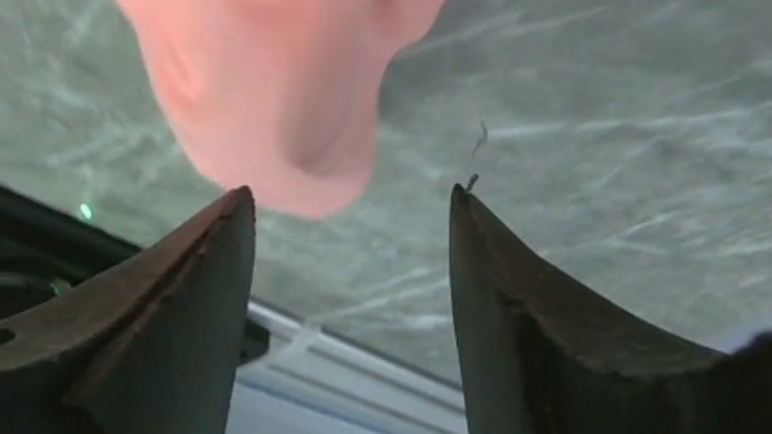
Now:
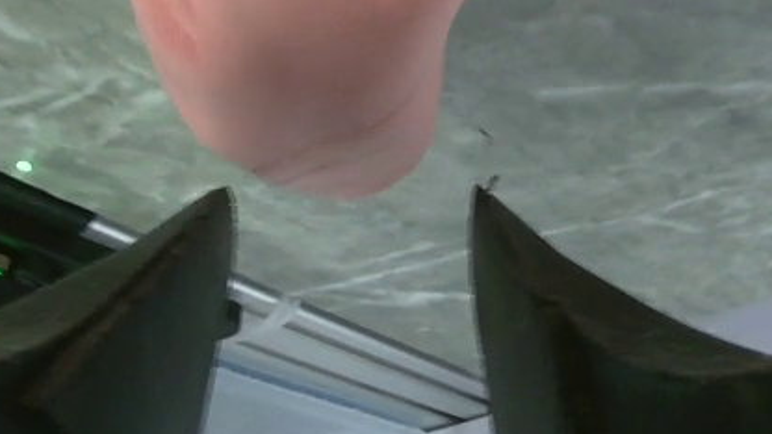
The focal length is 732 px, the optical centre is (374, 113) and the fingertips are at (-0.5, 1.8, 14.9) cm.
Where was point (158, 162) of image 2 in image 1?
[187, 201]
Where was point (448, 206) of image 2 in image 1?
[435, 235]
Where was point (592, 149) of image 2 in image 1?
[547, 179]
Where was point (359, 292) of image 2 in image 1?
[371, 316]
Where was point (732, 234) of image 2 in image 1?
[696, 255]
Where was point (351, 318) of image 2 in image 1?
[368, 342]
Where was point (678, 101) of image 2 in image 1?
[610, 135]
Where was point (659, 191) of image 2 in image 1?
[618, 216]
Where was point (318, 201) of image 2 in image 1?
[322, 231]
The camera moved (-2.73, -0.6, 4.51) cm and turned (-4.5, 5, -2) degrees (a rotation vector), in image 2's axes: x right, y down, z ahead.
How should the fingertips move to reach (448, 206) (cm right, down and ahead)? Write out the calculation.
In image 1: (435, 235)
Lens distortion: small
Corrected for the turn = (435, 235) rotated by (4.5, -5, 2) degrees = (367, 177)
Parallax in x = 367 - 448 = -81 px
Pixels from centre = 367 - 374 = -7 px
Depth = (focal length · move right - pixels from centre · move ahead) / parallax = (732 · (-2.73) - (-7) · 4.51) / (-81) = (-1998.36 - (-31.57)) / (-81) = -1966.79 / (-81) = 24.3 cm
Right of the camera = (x - centre x) · depth / focal length = (448 - 374) · 24.3 / 732 = 2.5 cm
Down from the camera = (y - centre y) · depth / focal length = (206 - 113) · 24.3 / 732 = 3.1 cm
From the fingertips = (right, down, depth) - fingertips = (2.5, 3.1, 24.3) - (-0.5, 1.8, 14.9) = (3.0, 1.3, 9.4) cm
Is that point where the fingertips would close? no
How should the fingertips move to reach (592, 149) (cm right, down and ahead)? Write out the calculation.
In image 1: (547, 179)
Lens distortion: small
Corrected for the turn = (547, 179) rotated by (4.5, -5, 2) degrees = (479, 125)
Parallax in x = 479 - 592 = -113 px
Pixels from centre = 479 - 374 = 105 px
Depth = (focal length · move right - pixels from centre · move ahead) / parallax = (732 · (-2.73) - 105 · 4.51) / (-113) = (-1998.36 - 473.55) / (-113) = -2471.91 / (-113) = 21.9 cm
Right of the camera = (x - centre x) · depth / focal length = (592 - 374) · 21.9 / 732 = 6.5 cm
Down from the camera = (y - centre y) · depth / focal length = (149 - 113) · 21.9 / 732 = 1.1 cm
From the fingertips = (right, down, depth) - fingertips = (6.5, 1.1, 21.9) - (-0.5, 1.8, 14.9) = (7.0, -0.7, 7.0) cm
Is that point where the fingertips would close? no
